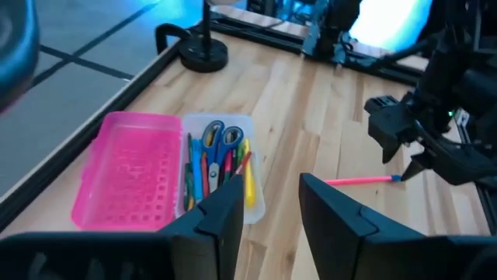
Question: Judged from the camera's view, is the sentence 'the blue-handled scissors at (225,138) is not on the gripper's right' true or false?
Answer: true

Question: Sliding the blue-handled scissors at (225,138) straight sideways in the image until it meets the pink pencil at (352,181), which direction would it travel: right or left?
Answer: right

Question: Trimming the picture strip by strip from its top, does the blue-handled scissors at (225,138) survive longer than the pink pencil at (352,181)?
Answer: no

